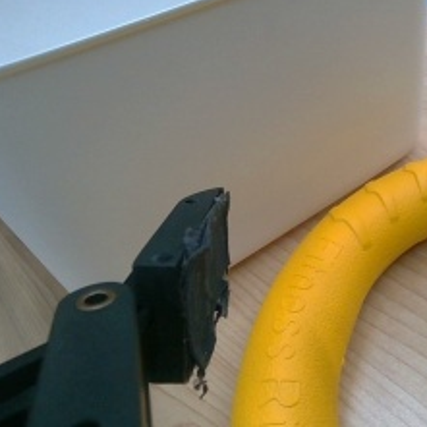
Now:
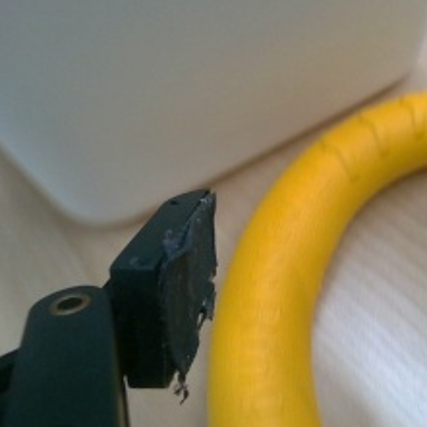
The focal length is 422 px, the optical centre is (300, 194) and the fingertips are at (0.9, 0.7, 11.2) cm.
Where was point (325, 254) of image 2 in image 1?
[348, 320]
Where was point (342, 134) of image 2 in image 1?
[350, 205]
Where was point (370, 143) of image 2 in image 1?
[378, 211]
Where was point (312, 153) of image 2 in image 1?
[322, 226]
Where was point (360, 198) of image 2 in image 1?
[376, 266]
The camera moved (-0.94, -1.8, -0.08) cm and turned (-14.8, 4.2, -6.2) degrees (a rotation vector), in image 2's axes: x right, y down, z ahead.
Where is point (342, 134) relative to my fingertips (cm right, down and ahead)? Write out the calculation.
Match in image 1: (350, 205)
Lens distortion: small
Without the rotation = (350, 205) rotated by (14.8, -4.2, 6.2) degrees = (324, 98)
Shift in y = 98 - 134 = -36 px
Pixels from centre = 98 - 194 = -96 px
Depth = (focal length * move down - pixels from centre * move ahead) / shift = (422 * (-1.8) - (-96) * (-0.08)) / (-36) = (-759.6 - 7.68) / (-36) = -767.28 / (-36) = 21.3 cm
Right of the camera = (x - centre x) * depth / focal length = (342 - 300) * 21.3 / 422 = 2.1 cm
Down from the camera = (y - centre y) * depth / focal length = (134 - 194) * 21.3 / 422 = -3.0 cm
Offset = (right, down, depth) - fingertips = (2.1, -3.0, 21.3) - (0.9, 0.7, 11.2) = (1.2, -3.7, 10.1) cm
Between the fingers? no
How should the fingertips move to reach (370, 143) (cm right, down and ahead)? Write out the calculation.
Match in image 1: (378, 211)
Lens distortion: small
Without the rotation = (378, 211) rotated by (14.8, -4.2, 6.2) degrees = (351, 108)
Shift in y = 108 - 143 = -35 px
Pixels from centre = 108 - 194 = -86 px
Depth = (focal length * move down - pixels from centre * move ahead) / shift = (422 * (-1.8) - (-86) * (-0.08)) / (-35) = (-759.6 - 6.88) / (-35) = -766.48 / (-35) = 21.9 cm
Right of the camera = (x - centre x) * depth / focal length = (370 - 300) * 21.9 / 422 = 3.6 cm
Down from the camera = (y - centre y) * depth / focal length = (143 - 194) * 21.9 / 422 = -2.6 cm
Offset = (right, down, depth) - fingertips = (3.6, -2.6, 21.9) - (0.9, 0.7, 11.2) = (2.7, -3.3, 10.7) cm
Between the fingers? no
